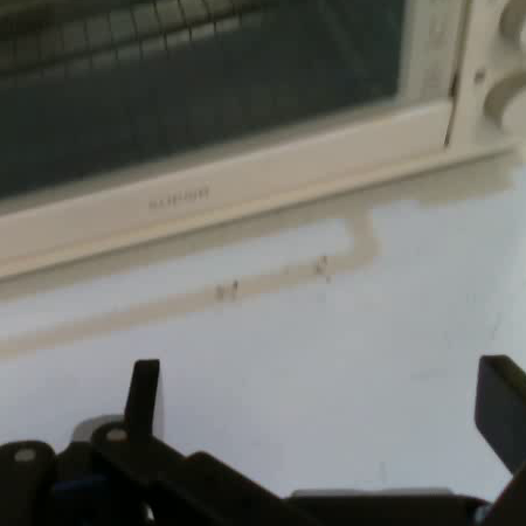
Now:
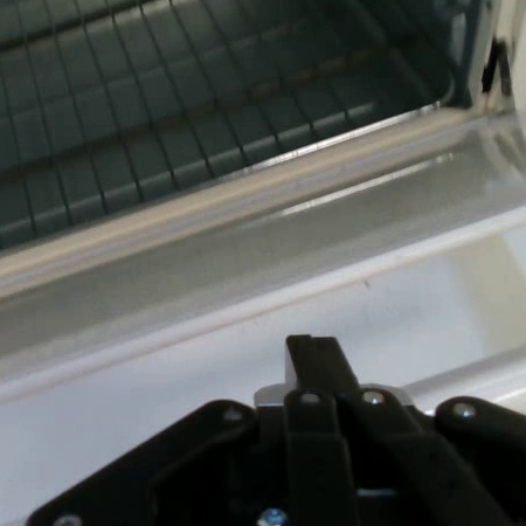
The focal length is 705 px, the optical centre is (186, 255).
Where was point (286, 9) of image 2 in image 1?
[289, 44]
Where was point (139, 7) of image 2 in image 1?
[164, 35]
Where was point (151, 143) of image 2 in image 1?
[162, 147]
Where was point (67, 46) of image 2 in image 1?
[100, 64]
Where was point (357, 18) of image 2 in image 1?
[346, 54]
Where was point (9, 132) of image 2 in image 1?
[45, 132]
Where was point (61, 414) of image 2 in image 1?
[65, 358]
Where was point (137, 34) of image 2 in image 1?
[160, 57]
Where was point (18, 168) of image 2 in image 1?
[49, 162]
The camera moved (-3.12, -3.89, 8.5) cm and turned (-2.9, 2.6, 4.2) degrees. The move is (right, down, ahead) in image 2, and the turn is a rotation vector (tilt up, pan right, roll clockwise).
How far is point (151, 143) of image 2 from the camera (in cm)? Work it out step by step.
Same point in image 1: (162, 147)
Lens distortion: small
Without the rotation = (162, 147) rotated by (2.9, -2.6, -4.2) degrees = (120, 113)
Shift in x = 120 - 151 = -31 px
Pixels from centre = 120 - 186 = -66 px
Depth = (focal length × move right - pixels from centre × move ahead) / shift = (705 × (-3.12) - (-66) × 8.5) / (-31) = (-2199.6 - (-561)) / (-31) = -1638.6 / (-31) = 52.9 cm
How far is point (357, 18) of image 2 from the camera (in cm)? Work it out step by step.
Same point in image 1: (346, 54)
Lens distortion: small
Without the rotation = (346, 54) rotated by (2.9, -2.6, -4.2) degrees = (299, 7)
Shift in x = 299 - 357 = -58 px
Pixels from centre = 299 - 186 = 113 px
Depth = (focal length × move right - pixels from centre × move ahead) / shift = (705 × (-3.12) - 113 × 8.5) / (-58) = (-2199.6 - 960.5) / (-58) = -3160.1 / (-58) = 54.5 cm
